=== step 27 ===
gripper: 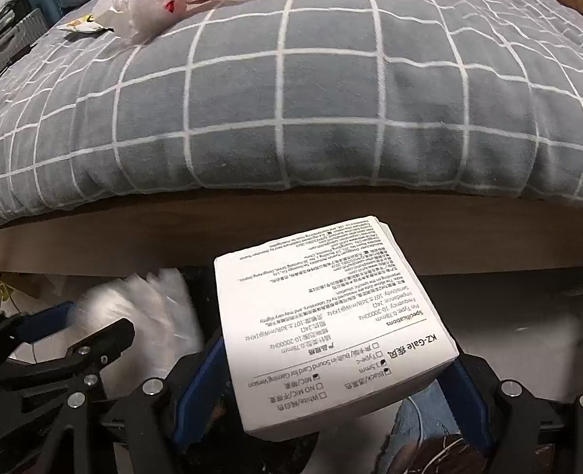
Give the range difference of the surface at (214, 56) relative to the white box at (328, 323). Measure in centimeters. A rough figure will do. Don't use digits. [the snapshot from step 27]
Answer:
Four centimetres
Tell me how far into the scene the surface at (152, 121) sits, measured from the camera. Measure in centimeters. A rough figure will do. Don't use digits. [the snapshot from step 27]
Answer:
Fourteen centimetres
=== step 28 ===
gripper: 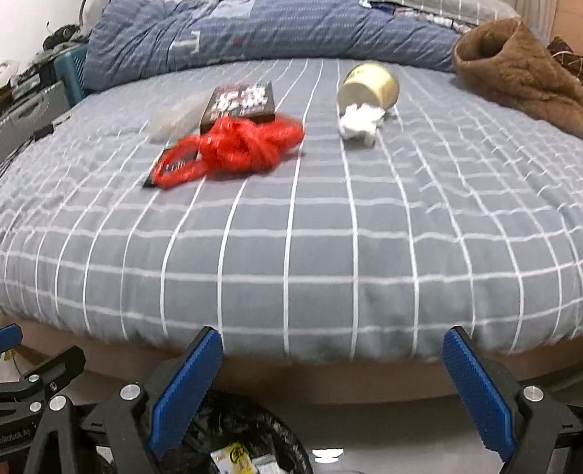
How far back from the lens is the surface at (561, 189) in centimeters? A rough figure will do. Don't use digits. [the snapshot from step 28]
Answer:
Twenty-five centimetres
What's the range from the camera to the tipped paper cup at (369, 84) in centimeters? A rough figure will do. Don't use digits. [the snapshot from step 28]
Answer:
Thirty-five centimetres
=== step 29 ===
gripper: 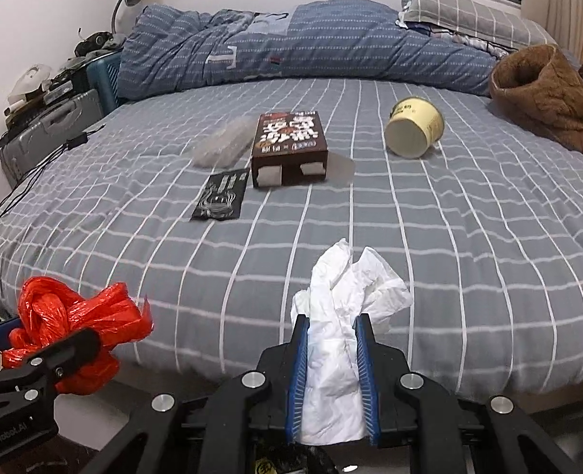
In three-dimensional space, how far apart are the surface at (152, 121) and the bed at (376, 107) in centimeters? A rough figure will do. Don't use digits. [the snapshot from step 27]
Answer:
Twelve centimetres
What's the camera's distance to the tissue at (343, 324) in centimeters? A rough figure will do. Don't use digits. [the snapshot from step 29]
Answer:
Eleven centimetres
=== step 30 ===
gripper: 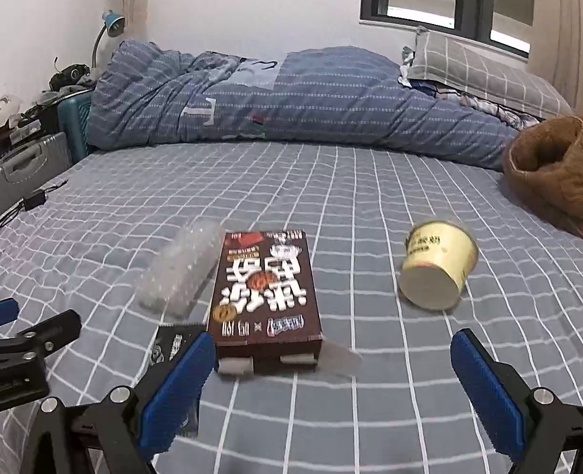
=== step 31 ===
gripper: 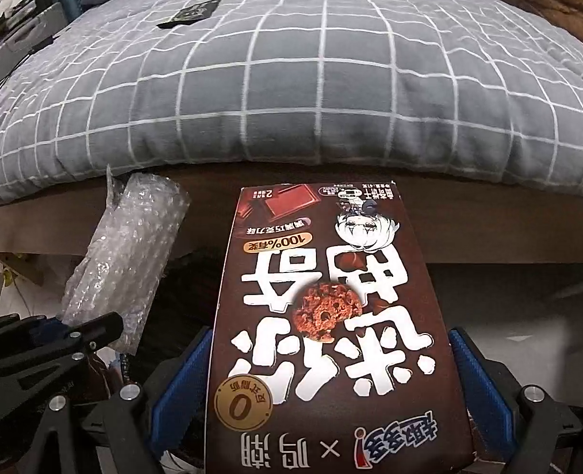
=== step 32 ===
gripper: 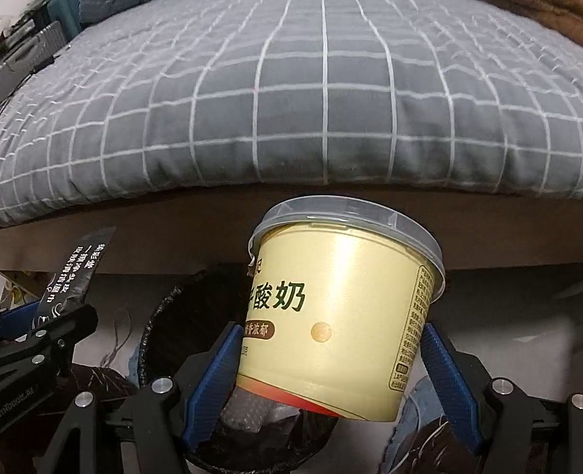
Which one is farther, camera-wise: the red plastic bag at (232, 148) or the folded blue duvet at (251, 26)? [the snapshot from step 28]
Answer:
The folded blue duvet
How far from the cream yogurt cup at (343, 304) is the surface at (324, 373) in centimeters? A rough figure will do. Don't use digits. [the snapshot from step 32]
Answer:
Two centimetres
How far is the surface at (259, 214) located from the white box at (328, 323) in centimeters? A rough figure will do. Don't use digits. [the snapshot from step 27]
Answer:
Fourteen centimetres
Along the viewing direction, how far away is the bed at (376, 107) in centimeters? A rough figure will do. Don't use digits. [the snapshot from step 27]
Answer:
Thirteen centimetres
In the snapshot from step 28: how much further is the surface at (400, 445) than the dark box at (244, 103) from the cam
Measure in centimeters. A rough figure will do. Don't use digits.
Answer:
Fourteen centimetres
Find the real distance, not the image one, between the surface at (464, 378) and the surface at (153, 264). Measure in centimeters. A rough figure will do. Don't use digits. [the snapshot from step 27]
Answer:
Thirty-five centimetres
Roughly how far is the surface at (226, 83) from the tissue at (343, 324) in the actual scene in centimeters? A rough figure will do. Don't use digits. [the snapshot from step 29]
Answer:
One hundred ten centimetres
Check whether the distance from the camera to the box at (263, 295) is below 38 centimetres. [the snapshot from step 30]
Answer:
Yes
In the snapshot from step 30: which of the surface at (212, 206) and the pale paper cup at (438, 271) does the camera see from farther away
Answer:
The surface at (212, 206)
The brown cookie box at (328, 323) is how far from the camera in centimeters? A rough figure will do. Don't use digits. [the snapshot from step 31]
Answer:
Eleven centimetres
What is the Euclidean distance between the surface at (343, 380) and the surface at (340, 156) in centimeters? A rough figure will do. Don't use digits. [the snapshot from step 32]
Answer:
Sixteen centimetres
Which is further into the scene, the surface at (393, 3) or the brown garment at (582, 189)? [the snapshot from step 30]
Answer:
The surface at (393, 3)
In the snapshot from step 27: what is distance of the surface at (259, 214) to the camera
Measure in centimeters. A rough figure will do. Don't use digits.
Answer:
Twenty-two centimetres
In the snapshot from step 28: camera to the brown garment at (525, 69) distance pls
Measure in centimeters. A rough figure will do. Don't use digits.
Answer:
Forty-four centimetres
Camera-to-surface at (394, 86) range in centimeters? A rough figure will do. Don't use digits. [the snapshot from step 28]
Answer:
Thirty-seven centimetres
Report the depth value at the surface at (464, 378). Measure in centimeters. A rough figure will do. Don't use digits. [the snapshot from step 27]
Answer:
Seven centimetres
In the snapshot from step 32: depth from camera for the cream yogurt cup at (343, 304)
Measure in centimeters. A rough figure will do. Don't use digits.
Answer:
Eight centimetres
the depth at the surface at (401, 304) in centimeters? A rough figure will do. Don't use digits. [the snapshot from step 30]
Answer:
Twenty-nine centimetres
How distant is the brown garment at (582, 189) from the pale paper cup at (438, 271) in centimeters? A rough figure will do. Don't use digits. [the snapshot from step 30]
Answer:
Forty-six centimetres
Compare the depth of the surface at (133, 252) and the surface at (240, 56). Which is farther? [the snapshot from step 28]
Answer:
The surface at (240, 56)
